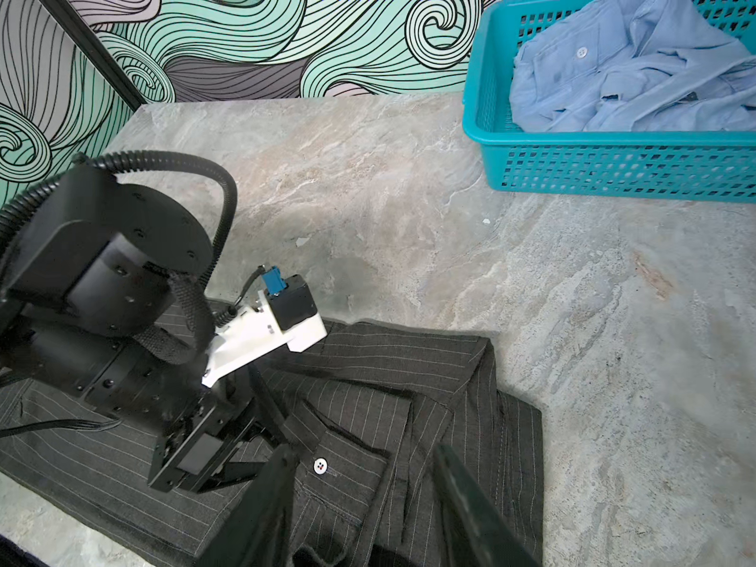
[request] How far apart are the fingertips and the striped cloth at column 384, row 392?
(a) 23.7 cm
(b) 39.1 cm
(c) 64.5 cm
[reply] (a) 23.7 cm
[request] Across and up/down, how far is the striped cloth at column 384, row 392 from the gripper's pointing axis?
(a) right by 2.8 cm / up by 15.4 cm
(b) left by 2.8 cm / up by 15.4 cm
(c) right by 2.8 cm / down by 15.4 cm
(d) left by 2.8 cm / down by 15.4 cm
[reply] (c) right by 2.8 cm / down by 15.4 cm
